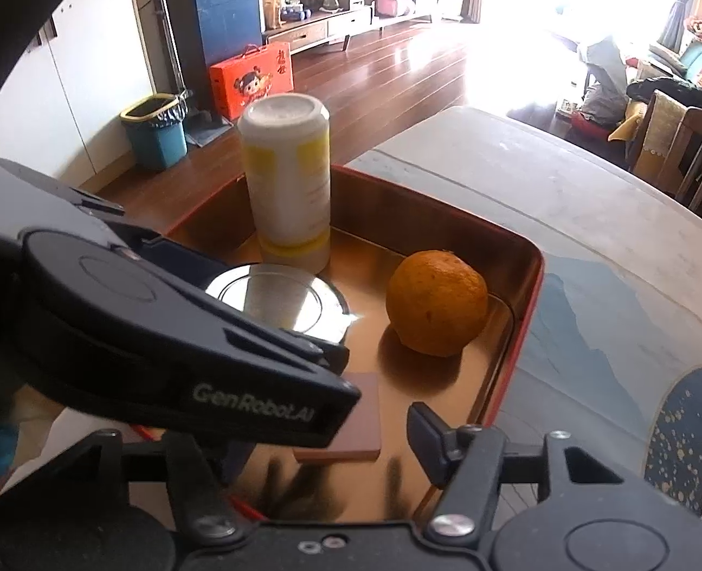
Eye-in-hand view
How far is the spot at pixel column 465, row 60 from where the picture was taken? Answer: The depth is 279.6 cm.
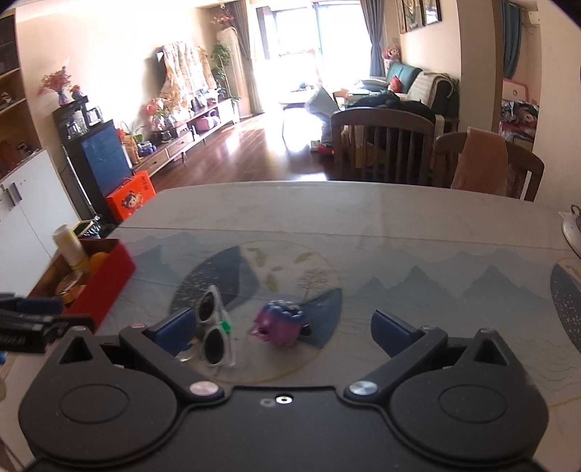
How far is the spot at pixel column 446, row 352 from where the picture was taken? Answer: The depth is 7.3 cm.
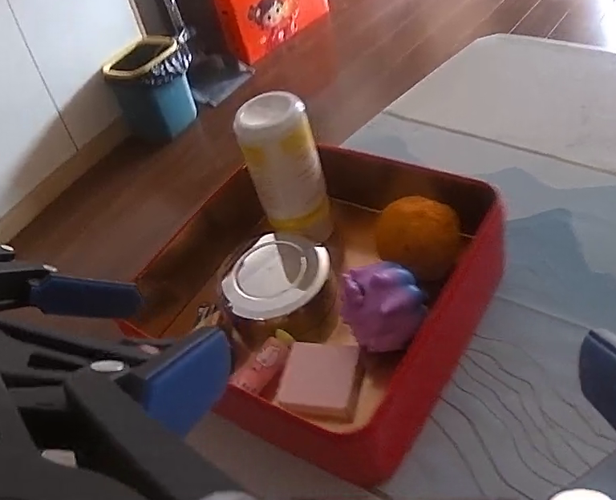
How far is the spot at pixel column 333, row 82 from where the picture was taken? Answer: The depth is 205.5 cm.
